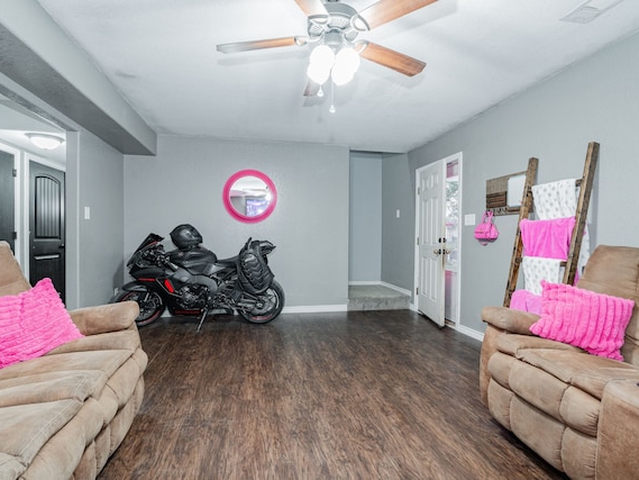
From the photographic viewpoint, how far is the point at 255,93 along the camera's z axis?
9.85 feet

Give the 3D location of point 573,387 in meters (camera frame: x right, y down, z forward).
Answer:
(1.06, 0.62, 1.42)

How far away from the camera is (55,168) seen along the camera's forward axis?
4.78 metres

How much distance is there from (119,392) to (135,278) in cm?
252

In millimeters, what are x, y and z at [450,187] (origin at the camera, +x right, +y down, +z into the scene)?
(2047, -823, 5278)

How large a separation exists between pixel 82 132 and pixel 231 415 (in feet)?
9.65

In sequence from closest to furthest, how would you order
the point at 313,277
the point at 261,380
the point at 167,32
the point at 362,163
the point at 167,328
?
the point at 167,32, the point at 261,380, the point at 167,328, the point at 313,277, the point at 362,163

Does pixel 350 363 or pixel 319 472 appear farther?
pixel 350 363

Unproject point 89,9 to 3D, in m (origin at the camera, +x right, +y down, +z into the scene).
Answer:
(-1.31, -1.31, 1.87)

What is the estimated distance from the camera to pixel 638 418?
1.16 metres

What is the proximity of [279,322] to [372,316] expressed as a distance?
4.10 feet

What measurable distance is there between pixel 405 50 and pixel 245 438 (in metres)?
2.62

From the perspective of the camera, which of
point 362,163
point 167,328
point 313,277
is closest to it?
point 167,328

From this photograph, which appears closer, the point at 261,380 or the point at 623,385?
the point at 623,385

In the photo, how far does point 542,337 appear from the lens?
187 cm

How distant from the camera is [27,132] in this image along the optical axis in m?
3.45

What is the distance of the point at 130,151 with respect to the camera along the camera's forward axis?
3989 millimetres

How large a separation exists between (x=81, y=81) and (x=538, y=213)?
11.7ft

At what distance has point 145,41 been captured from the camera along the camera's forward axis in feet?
7.16

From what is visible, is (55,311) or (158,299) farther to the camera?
(158,299)

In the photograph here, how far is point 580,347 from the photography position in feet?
5.92

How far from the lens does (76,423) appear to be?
1.14 metres

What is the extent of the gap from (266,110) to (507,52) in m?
2.12
